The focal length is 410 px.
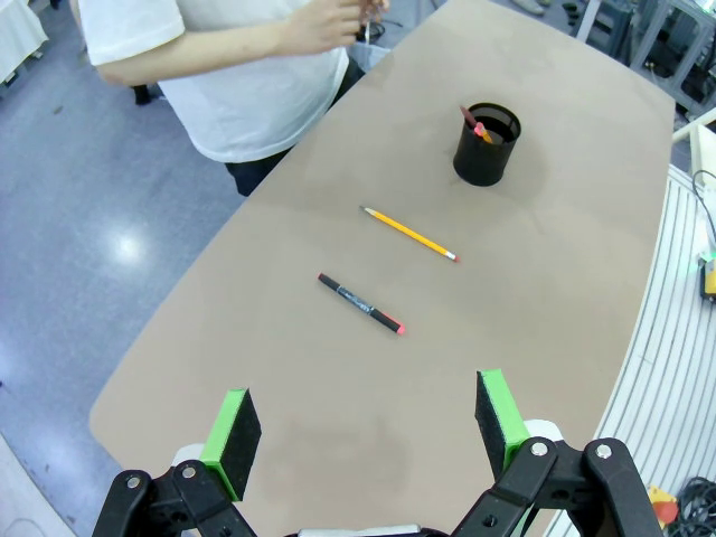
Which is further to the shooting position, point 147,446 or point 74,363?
point 74,363

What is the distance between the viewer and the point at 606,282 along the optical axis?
0.53 metres

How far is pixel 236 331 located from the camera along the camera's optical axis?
1.705ft

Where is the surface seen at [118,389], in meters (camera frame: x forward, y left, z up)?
(0.489, 0.343, -0.160)

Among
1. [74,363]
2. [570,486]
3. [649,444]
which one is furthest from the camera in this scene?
[74,363]

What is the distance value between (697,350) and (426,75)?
30.40 inches

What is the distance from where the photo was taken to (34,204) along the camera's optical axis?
1.77 meters

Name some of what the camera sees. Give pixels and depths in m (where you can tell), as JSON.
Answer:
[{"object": "black mesh pen holder", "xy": [489, 144]}, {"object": "yellow pencil", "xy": [410, 233], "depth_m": 0.562}]

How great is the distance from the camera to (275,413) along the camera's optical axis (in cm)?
47.8

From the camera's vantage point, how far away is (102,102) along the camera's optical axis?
2.04 m

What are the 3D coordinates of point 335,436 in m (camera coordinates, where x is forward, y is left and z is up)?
(0.466, 0.031, -0.194)

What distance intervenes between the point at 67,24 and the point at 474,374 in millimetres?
4485

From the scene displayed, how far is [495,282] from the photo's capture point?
536mm

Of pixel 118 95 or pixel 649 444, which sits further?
pixel 118 95

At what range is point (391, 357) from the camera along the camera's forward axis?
1.647 ft

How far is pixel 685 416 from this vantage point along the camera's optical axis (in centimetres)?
56.1

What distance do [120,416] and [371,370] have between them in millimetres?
359

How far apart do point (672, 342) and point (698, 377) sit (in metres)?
0.10
